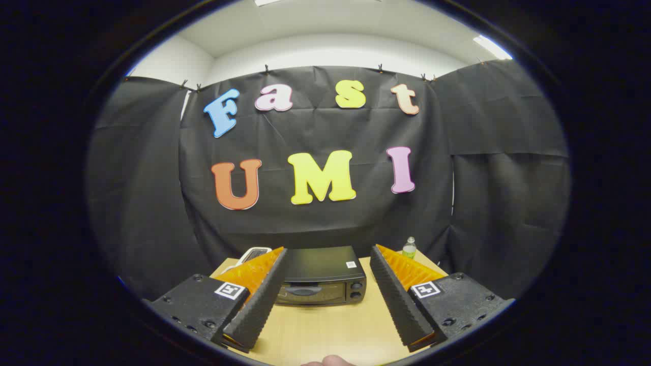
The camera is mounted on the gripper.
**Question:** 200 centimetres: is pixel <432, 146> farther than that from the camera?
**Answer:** no

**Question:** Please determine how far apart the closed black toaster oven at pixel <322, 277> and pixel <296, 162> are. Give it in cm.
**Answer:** 64.1 centimetres

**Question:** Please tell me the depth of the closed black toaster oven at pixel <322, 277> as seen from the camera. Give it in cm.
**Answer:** 41.8 centimetres

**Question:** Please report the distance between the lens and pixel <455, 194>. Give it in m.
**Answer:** 0.892 metres

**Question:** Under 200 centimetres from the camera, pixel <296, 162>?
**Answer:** yes

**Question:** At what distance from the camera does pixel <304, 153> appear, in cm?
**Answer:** 85.7 centimetres

